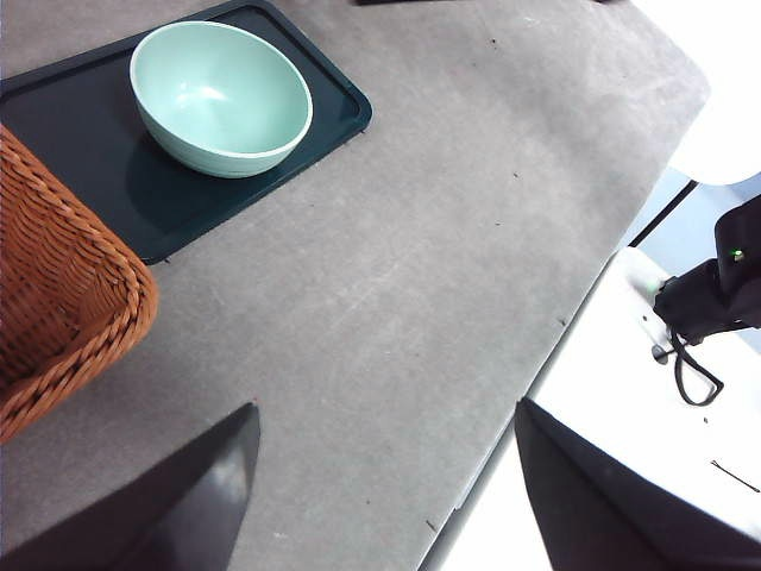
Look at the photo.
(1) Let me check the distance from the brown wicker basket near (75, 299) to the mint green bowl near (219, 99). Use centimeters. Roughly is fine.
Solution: 20 cm
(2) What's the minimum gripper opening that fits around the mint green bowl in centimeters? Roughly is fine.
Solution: 12 cm
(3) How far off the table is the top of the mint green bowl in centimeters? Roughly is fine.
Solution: 6 cm
